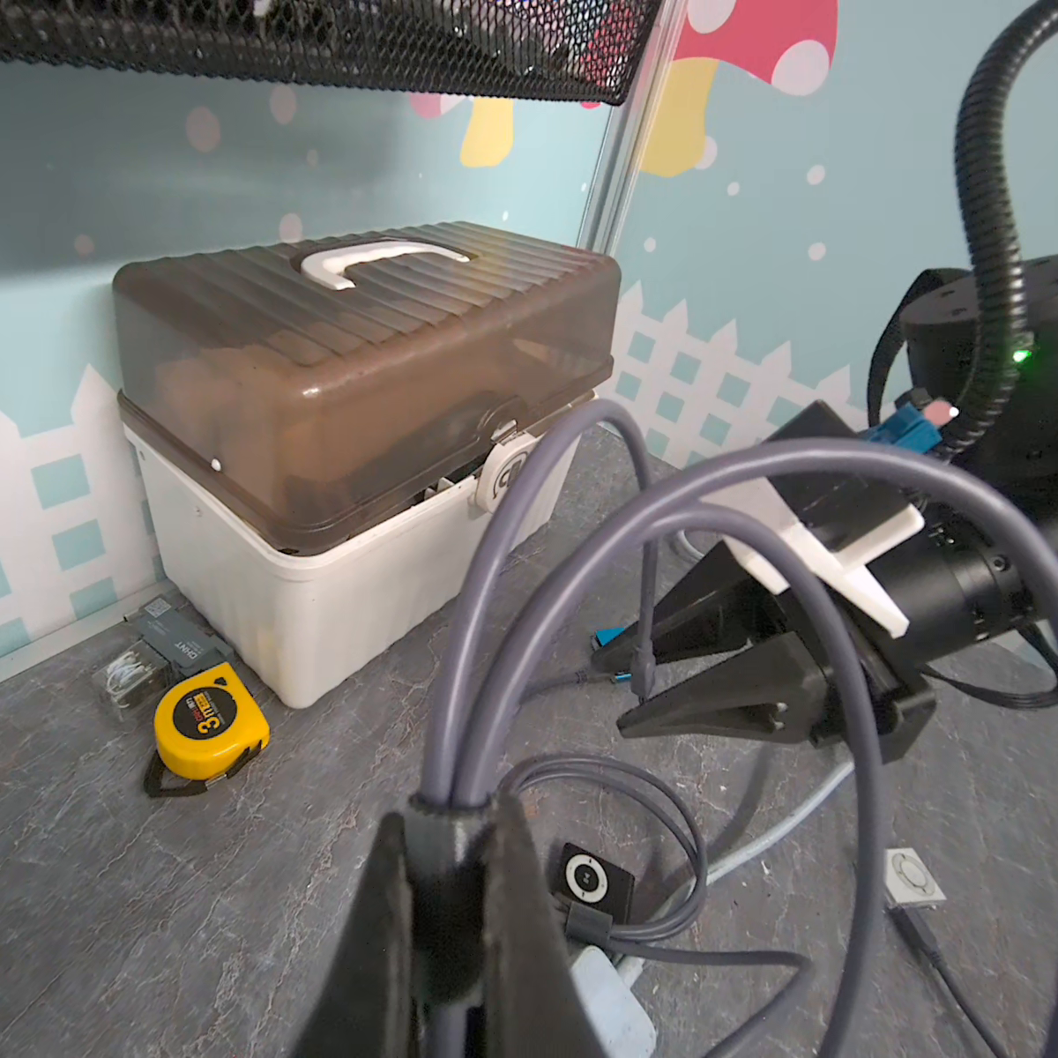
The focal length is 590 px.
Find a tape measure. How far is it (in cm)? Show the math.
Position in the image: (207, 725)
Edge pixels: (169, 690), (219, 779)
Apparent size = sqrt((219 - 169)^2 + (779 - 690)^2) = 102 px
Actual size ≈ 5.8 cm
Distance from the camera = focal length * actual size / apparent size = 590 * 5.8 / 102 = 33.5 cm
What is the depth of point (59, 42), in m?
0.152
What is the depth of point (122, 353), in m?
0.338
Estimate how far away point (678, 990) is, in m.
0.303
